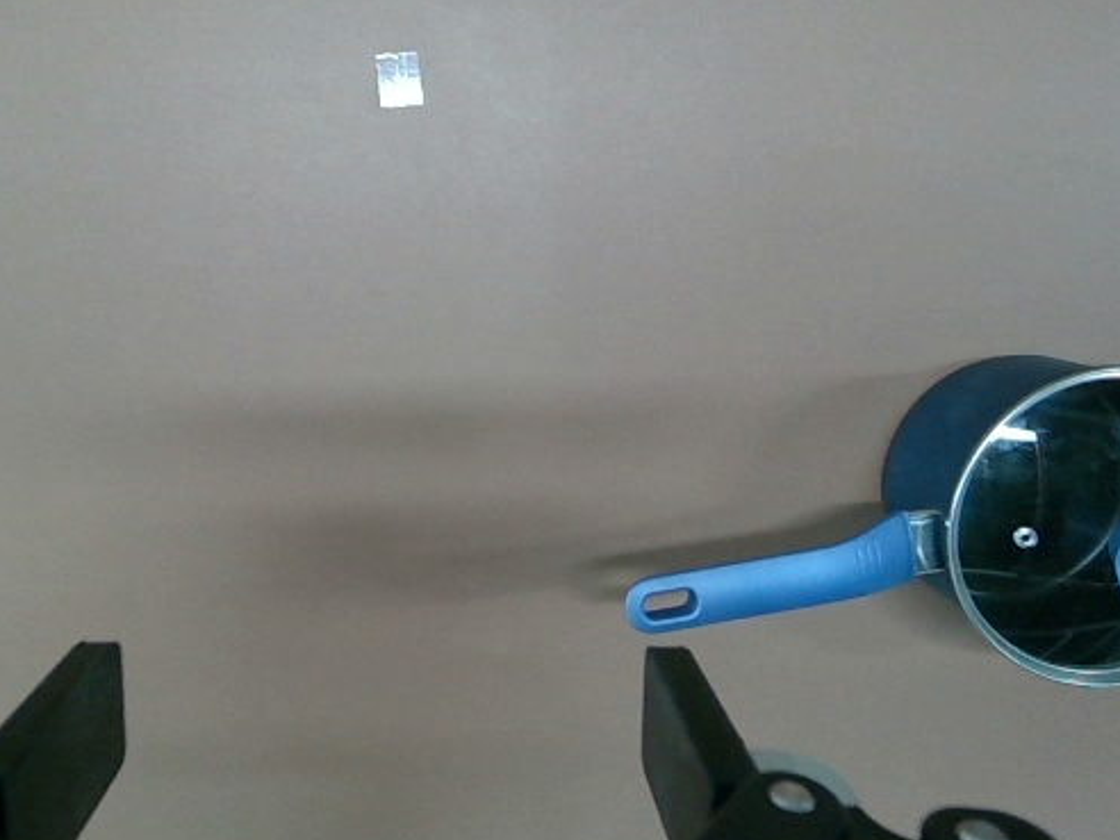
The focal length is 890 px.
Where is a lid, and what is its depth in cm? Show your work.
Position in the image: (1064, 476)
Endpoints: (1055, 383), (1055, 677)
Apparent span = 677 − 383 = 294 px
True span ≈ 15.5 cm
Depth = focal length × true span ÷ apparent span = 890 × 15.5 ÷ 294 = 46.9 cm
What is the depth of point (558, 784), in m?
0.557
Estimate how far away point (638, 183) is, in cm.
51.7
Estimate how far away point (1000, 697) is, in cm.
55.2
